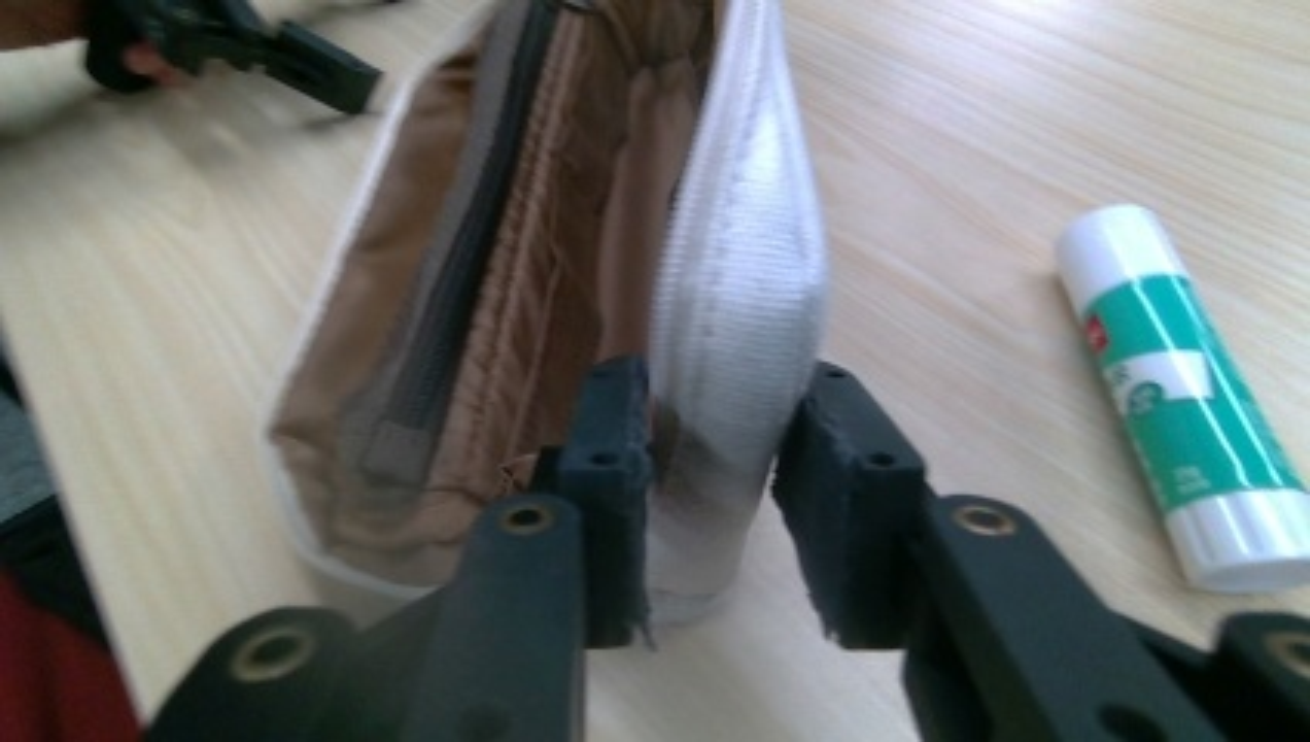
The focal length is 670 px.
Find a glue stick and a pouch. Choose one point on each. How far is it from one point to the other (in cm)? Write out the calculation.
Glue stick: at (1225, 486), depth ~ 14.2 cm
Pouch: at (585, 227), depth ~ 21.7 cm
Gap across the image ~ 16.0 cm
Depth gap = 21.7 - 14.2 = 7.5 cm
Total distance = sqrt(gap across the image**2 + depth gap**2) = sqrt(16.0**2 + 7.5**2) = 17.7 cm
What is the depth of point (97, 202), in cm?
27.0
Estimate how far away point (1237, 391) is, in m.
0.15
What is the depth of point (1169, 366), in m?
0.16
